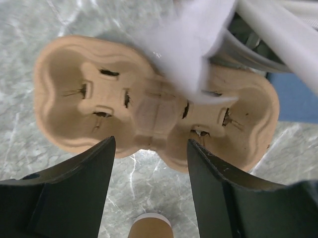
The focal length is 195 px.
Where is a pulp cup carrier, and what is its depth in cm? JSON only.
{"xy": [100, 99], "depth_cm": 21.5}
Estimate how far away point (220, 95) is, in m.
0.208
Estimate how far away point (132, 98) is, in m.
0.194
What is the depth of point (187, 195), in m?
0.284
